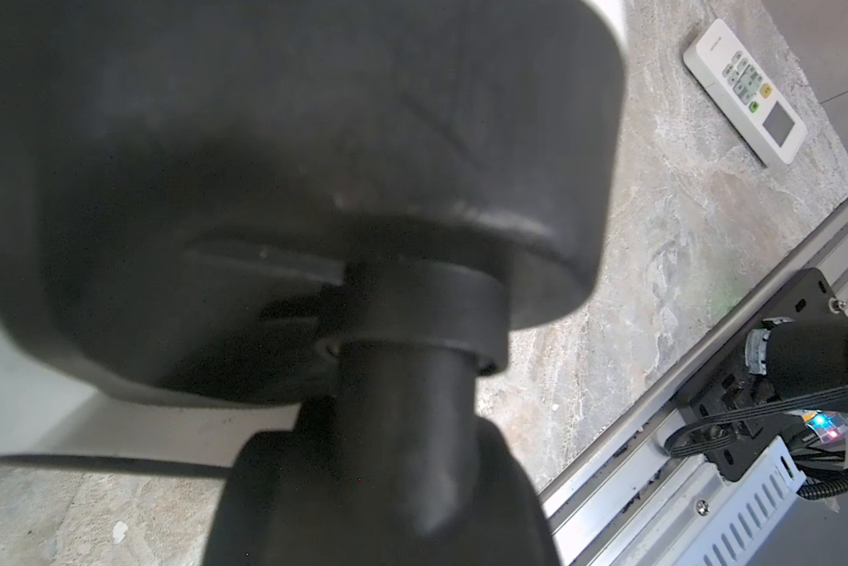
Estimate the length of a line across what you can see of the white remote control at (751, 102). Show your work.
Actual span ≈ 13.9 cm
Edges: (700, 37), (794, 156)
Span in the image = √((794 − 700)² + (156 − 37)²) = 152 px
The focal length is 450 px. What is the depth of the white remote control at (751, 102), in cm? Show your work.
Depth = focal length × actual span / span in the image = 450 × 13.9 / 152 = 41.2 cm
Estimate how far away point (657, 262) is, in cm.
36.8
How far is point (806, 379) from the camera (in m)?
0.330
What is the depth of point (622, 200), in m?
0.370
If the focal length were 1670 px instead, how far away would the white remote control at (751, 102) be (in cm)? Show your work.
Depth = focal length × actual span / span in the image = 1670 × 13.9 / 152 = 152.7 cm
